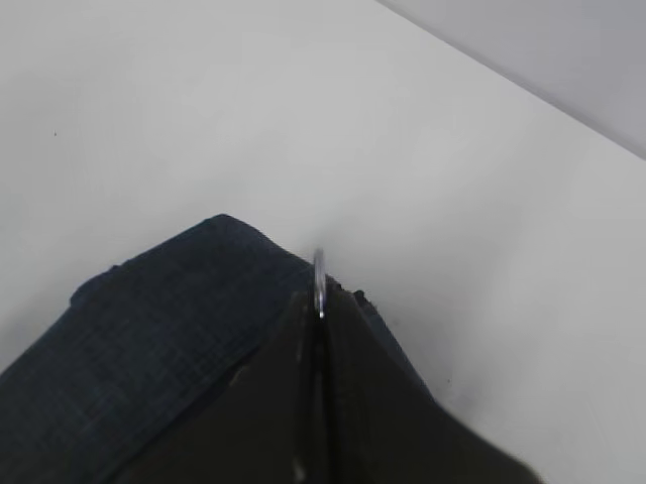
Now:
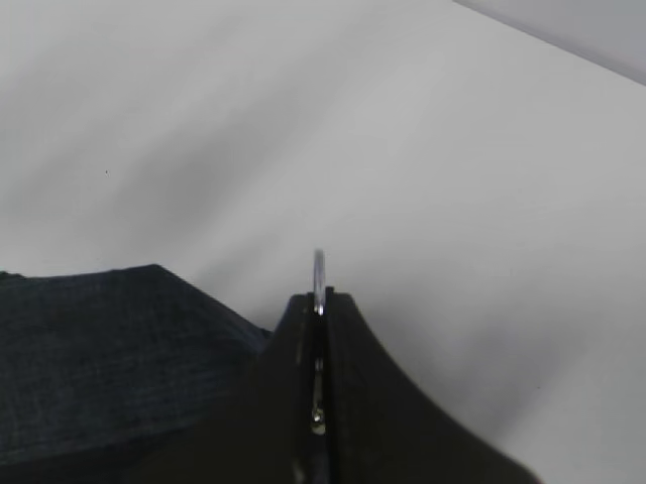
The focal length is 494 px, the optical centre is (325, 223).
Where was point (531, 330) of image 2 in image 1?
[470, 266]
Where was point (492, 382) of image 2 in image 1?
[449, 305]
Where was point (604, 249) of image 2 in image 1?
[510, 207]
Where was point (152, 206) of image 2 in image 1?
[116, 172]
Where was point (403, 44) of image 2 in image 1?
[342, 35]
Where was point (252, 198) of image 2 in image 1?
[225, 166]
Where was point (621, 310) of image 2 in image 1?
[525, 248]
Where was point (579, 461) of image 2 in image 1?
[512, 350]
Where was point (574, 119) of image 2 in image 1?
[481, 111]
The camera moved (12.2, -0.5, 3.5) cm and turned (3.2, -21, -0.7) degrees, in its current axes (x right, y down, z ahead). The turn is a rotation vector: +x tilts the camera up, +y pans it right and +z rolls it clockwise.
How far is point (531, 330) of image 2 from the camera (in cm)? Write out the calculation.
Match in image 1: (470, 266)
Lens distortion: small
Without the rotation = (470, 266) rotated by (-3.2, 21, 0.7) degrees = (703, 310)
Shift in x = 703 - 531 = 172 px
Pixels from centre = 703 - 325 = 378 px
Depth = (focal length * move right - pixels from centre * move ahead) / shift = (494 * 12.2 - 378 * 3.5) / 172 = (6026.8 - 1323) / 172 = 4703.8 / 172 = 27.3 cm
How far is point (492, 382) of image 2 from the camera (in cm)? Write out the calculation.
Match in image 1: (449, 305)
Lens distortion: small
Without the rotation = (449, 305) rotated by (-3.2, 21, 0.7) degrees = (674, 355)
Shift in x = 674 - 492 = 182 px
Pixels from centre = 674 - 325 = 349 px
Depth = (focal length * move right - pixels from centre * move ahead) / shift = (494 * 12.2 - 349 * 3.5) / 182 = (6026.8 - 1221.5) / 182 = 4805.3 / 182 = 26.4 cm
